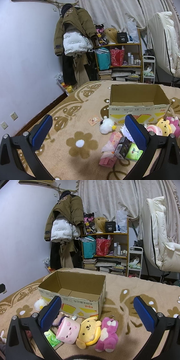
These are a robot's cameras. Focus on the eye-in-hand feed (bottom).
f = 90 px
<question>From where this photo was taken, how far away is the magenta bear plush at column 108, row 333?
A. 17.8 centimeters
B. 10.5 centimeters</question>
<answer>A. 17.8 centimeters</answer>
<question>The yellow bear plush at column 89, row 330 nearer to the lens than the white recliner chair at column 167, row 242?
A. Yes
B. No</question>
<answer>A. Yes</answer>
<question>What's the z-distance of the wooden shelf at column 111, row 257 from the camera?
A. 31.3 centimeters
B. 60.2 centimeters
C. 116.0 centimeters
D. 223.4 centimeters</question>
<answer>C. 116.0 centimeters</answer>
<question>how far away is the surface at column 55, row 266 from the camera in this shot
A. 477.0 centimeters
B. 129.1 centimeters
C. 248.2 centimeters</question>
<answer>B. 129.1 centimeters</answer>
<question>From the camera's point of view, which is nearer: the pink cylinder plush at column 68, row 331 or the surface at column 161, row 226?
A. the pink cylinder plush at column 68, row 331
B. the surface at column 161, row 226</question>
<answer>A. the pink cylinder plush at column 68, row 331</answer>
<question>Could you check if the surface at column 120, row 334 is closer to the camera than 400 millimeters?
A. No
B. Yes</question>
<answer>B. Yes</answer>
